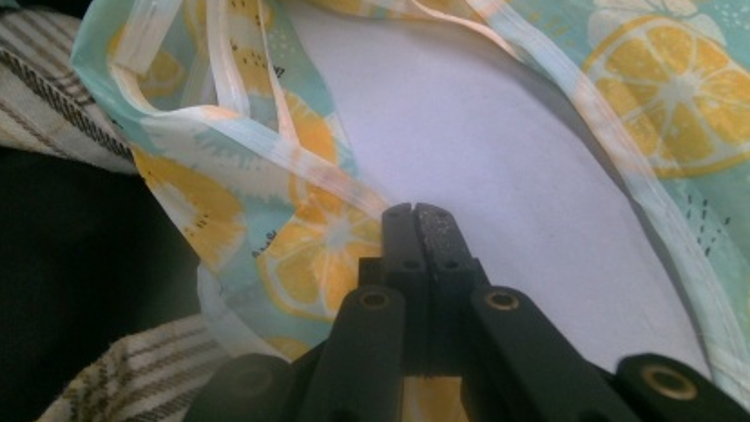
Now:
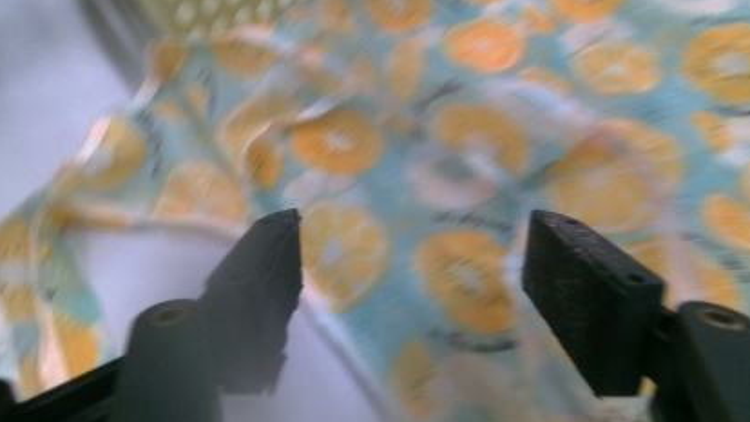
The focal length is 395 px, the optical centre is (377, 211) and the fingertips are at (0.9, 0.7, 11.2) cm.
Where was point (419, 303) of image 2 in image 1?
out of view
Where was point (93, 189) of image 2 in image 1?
out of view
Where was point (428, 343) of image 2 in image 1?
out of view
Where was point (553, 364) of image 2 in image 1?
out of view
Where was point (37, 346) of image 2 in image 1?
[277, 125]
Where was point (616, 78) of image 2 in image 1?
out of view
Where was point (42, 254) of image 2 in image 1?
[266, 19]
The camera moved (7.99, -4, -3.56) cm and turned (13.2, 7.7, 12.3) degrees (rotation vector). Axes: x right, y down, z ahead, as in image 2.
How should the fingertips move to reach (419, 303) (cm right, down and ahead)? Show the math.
Same point in image 1: out of view, so can't triangulate
Estimated depth: about 15.0 cm
Right of the camera = (x - centre x) * depth / focal length = (419 - 377) * 15.0 / 395 = 1.6 cm
Down from the camera = (y - centre y) * depth / focal length = (303 - 211) * 15.0 / 395 = 3.5 cm
Offset = (right, down, depth) - fingertips = (1.6, 3.5, 15.0) - (0.9, 0.7, 11.2) = (0.7, 2.8, 3.8) cm
Between the fingers? no
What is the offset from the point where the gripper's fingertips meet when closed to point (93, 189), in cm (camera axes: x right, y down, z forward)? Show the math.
Same point in image 1: out of view, so can't triangulate
Estimated depth: about 17.9 cm
Right of the camera = (x - centre x) * depth / focal length = (93 - 377) * 17.9 / 395 = -12.9 cm
Down from the camera = (y - centre y) * depth / focal length = (189 - 211) * 17.9 / 395 = -1.0 cm
Offset = (right, down, depth) - fingertips = (-12.9, -1.0, 17.9) - (0.9, 0.7, 11.2) = (-13.8, -1.7, 6.7) cm
Between the fingers? no
